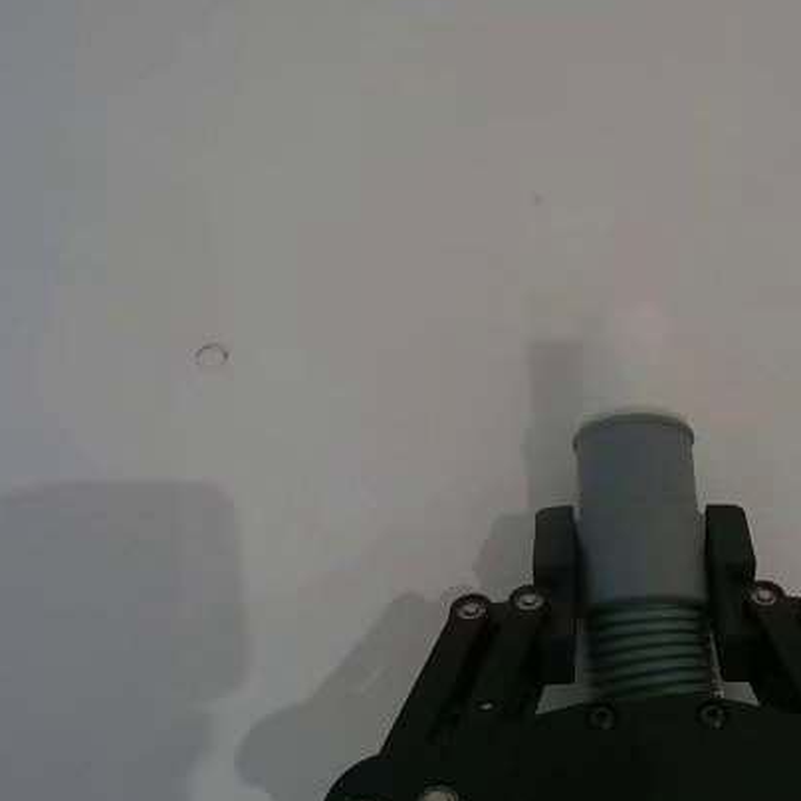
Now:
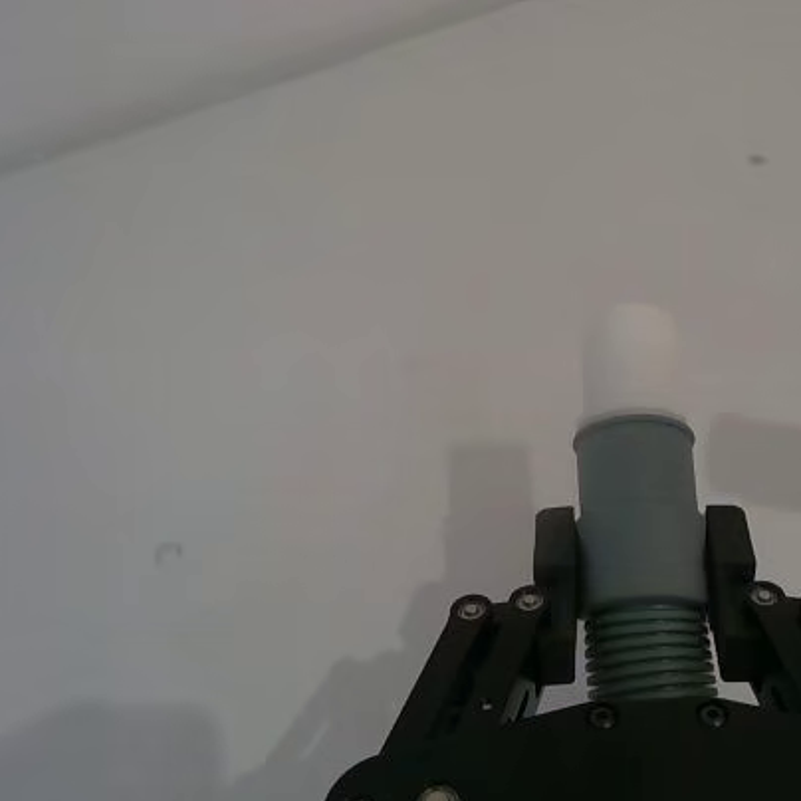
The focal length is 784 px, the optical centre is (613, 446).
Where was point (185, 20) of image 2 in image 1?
out of view
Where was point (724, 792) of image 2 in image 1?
on the gripper
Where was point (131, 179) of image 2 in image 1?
out of view
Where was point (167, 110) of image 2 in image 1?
out of view
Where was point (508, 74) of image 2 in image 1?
out of view
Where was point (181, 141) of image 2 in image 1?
out of view
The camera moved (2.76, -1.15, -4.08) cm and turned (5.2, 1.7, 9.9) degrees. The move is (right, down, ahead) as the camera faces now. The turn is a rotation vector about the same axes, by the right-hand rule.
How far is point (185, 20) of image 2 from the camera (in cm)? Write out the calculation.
Match in image 1: out of view, so can't triangulate
Depth: about 29.8 cm
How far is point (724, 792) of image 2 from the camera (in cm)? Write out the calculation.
Match in image 1: it moves with the camera, so can't triangulate
Depth: about 10.2 cm
